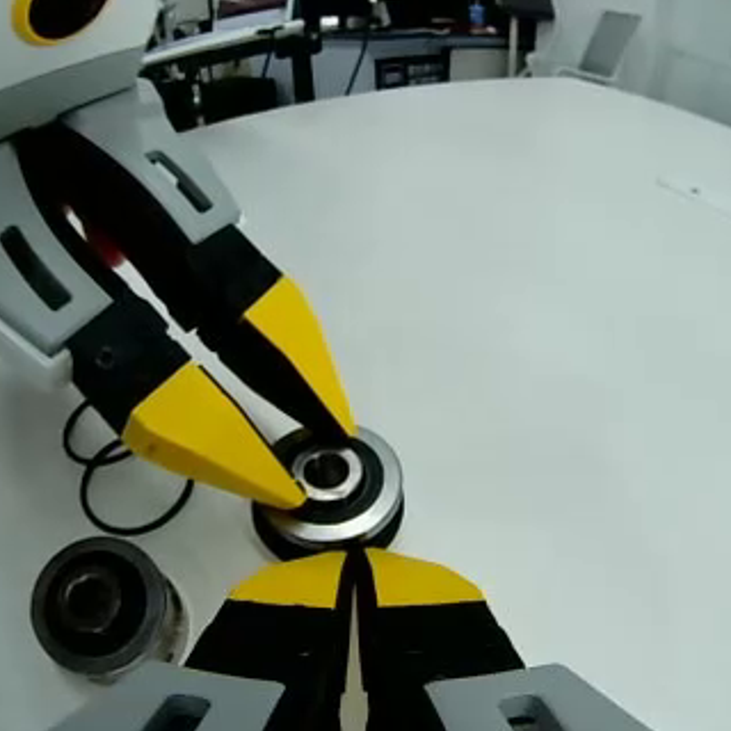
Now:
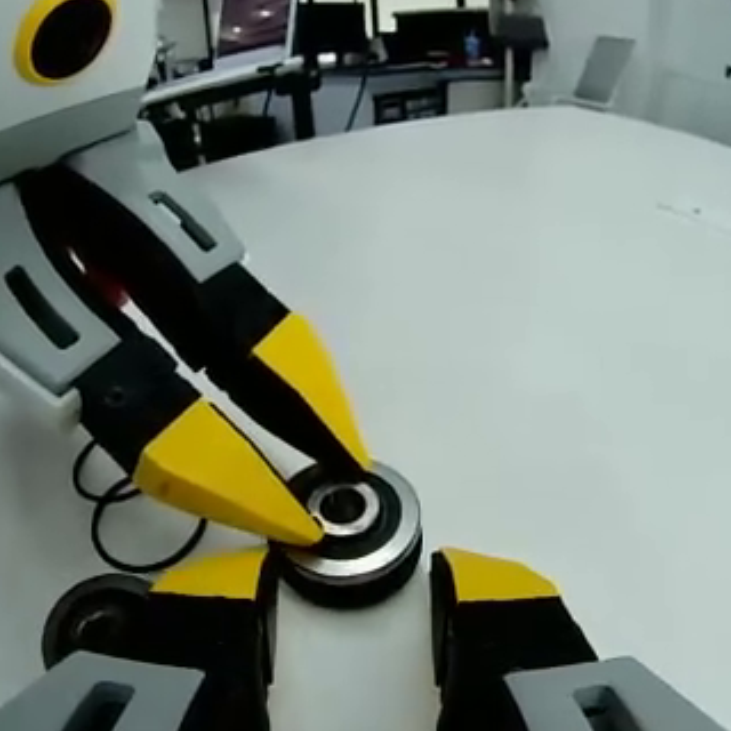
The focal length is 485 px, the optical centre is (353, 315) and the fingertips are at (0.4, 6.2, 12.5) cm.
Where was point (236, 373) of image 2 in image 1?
[226, 336]
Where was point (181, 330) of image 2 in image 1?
[173, 291]
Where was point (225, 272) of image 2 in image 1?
[219, 235]
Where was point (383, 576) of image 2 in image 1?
[364, 542]
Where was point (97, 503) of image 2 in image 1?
[86, 466]
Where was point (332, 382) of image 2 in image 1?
[321, 348]
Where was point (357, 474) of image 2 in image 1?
[342, 439]
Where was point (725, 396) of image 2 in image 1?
[714, 380]
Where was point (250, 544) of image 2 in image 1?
[236, 508]
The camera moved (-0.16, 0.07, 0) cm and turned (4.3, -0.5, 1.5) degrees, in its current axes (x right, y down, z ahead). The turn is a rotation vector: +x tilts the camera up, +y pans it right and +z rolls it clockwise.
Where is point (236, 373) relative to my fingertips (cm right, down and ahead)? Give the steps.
In image 1: (226, 336)
Lens distortion: small
With the camera's turn undone = (226, 336) rotated by (-4.3, 0.5, -1.5) degrees = (231, 376)
Disparity in x = 231 - 236 = -5 px, too small to triangulate
Depth: about 13.1 cm
Right of the camera = (x - centre x) * depth / focal length = (236 - 353) * 13.1 / 485 = -3.2 cm
Down from the camera = (y - centre y) * depth / focal length = (373 - 315) * 13.1 / 485 = 1.6 cm
From the fingertips = (right, down, depth) - fingertips = (-3.2, 1.6, 13.1) - (0.4, 6.2, 12.5) = (-3.6, -4.6, 0.6) cm
Is that point where the fingertips would close? no
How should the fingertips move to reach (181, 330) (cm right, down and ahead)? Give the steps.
In image 1: (173, 291)
Lens distortion: small
With the camera's turn undone = (173, 291) rotated by (-4.3, 0.5, -1.5) degrees = (178, 332)
Disparity in x = 178 - 181 = -3 px, too small to triangulate
Depth: about 13.5 cm
Right of the camera: about -5.0 cm
Down from the camera: about 0.4 cm
From the fingertips = (right, down, depth) - fingertips = (-5.0, 0.4, 13.5) - (0.4, 6.2, 12.5) = (-5.4, -5.8, 1.0) cm
Is that point where the fingertips would close? no
